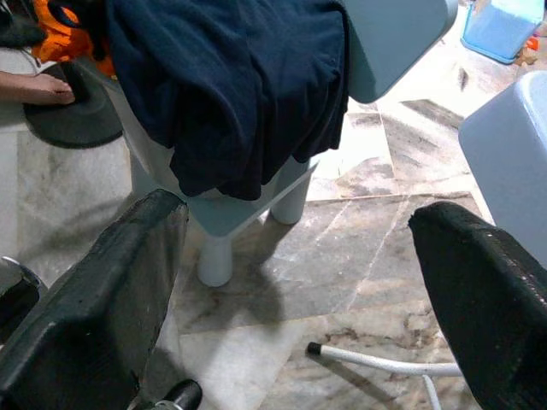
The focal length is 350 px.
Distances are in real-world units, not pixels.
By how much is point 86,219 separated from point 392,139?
3.005 feet

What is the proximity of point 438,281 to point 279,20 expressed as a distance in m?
0.377

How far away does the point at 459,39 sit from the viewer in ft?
4.507

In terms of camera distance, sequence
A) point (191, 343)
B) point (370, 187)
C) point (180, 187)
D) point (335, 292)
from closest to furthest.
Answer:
point (180, 187) < point (191, 343) < point (335, 292) < point (370, 187)

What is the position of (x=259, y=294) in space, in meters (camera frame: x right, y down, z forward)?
(-0.035, 0.225, 0.833)

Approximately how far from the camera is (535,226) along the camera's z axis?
182 millimetres

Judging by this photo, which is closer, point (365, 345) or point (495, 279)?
point (495, 279)

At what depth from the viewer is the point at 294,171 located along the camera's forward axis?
669 millimetres

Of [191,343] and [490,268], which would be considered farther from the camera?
[191,343]

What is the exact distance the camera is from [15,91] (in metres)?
0.874

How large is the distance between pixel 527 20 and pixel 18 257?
1739 mm

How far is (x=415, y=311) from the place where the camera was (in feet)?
2.922

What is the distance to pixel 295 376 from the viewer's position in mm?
772

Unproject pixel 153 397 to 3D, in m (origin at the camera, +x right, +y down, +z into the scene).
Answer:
(-0.250, 0.406, 0.709)

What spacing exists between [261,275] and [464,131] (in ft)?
2.290

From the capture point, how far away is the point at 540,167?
18.0 cm

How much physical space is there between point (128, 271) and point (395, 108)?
1.227 m

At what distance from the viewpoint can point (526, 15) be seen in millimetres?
1230

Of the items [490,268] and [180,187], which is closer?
[490,268]

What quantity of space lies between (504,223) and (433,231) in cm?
14.2

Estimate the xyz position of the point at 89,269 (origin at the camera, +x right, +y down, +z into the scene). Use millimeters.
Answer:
(-33, 12, 62)

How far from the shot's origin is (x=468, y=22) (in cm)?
138.4

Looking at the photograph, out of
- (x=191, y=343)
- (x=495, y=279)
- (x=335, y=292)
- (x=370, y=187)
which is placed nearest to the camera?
(x=495, y=279)
